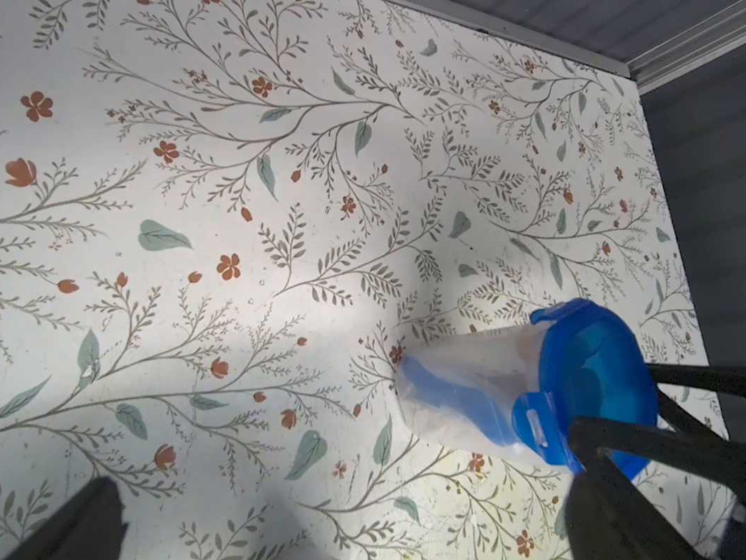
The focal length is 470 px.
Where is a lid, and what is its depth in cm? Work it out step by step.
Position in the image: (593, 368)
Edges: (512, 419), (637, 342)
Apparent size = sqrt((637 - 512)^2 + (419 - 342)^2) = 147 px
True size: about 7.4 cm
Depth = focal length * true size / apparent size = 470 * 7.4 / 147 = 23.7 cm
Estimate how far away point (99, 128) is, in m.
0.29
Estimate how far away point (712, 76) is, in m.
0.64
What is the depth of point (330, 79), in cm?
38.8
